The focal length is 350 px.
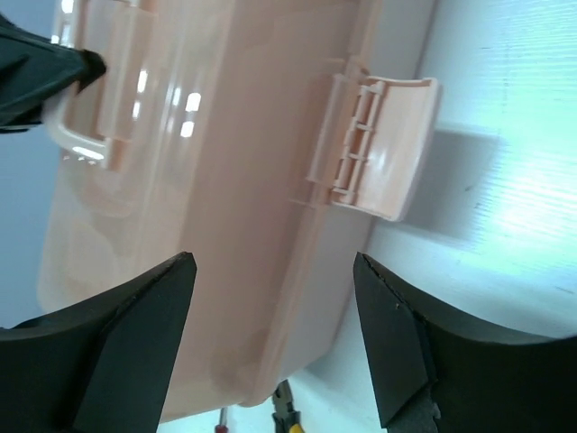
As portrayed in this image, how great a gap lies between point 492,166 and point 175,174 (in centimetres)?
23.4

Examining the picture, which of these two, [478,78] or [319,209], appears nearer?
[319,209]

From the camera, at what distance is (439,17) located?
0.303 meters

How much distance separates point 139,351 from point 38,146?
0.825m

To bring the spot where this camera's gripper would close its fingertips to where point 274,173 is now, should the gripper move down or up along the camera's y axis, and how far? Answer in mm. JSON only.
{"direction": "up", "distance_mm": 46}

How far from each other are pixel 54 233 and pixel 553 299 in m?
0.377

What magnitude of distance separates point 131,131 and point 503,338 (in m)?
0.222

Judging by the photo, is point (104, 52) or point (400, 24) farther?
point (400, 24)

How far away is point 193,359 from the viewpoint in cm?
21.8

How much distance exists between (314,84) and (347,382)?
271 mm

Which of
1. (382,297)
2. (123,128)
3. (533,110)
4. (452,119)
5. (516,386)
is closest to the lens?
(516,386)

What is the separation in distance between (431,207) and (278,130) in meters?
0.160

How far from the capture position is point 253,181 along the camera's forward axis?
0.692 feet

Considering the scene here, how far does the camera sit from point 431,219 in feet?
0.977

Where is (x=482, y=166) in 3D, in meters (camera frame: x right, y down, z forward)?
(0.152, -0.044, 0.275)

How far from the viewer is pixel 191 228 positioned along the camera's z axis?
19.5 cm

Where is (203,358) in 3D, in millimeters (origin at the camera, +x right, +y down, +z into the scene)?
(-54, 87, 223)

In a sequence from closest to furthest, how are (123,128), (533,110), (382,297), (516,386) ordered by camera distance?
(516,386)
(382,297)
(123,128)
(533,110)

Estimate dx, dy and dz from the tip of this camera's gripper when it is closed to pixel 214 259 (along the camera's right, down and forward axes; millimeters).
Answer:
(-38, 5, 59)

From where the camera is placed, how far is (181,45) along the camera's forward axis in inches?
7.46

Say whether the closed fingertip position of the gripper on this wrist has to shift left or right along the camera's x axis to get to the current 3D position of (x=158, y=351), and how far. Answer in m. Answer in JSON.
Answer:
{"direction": "left", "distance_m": 0.034}

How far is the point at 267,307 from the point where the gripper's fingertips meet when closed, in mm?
103

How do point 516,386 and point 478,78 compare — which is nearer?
point 516,386

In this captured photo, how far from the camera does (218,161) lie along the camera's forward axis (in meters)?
0.194

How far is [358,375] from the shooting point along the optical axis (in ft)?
1.087

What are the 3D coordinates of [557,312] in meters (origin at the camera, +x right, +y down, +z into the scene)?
(0.184, 0.062, 0.239)

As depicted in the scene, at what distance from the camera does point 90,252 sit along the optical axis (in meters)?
0.244
